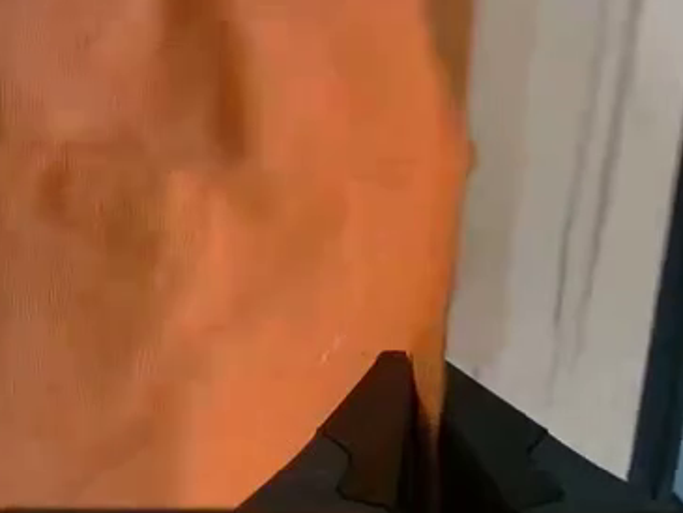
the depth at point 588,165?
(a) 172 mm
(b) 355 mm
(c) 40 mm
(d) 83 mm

a

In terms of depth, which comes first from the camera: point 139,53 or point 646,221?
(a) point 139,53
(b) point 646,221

a

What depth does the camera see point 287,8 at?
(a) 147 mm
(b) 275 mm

a

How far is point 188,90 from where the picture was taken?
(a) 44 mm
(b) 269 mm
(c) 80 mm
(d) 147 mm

d

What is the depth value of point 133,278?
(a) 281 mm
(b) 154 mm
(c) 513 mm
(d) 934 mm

b

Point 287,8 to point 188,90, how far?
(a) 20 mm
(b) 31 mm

b

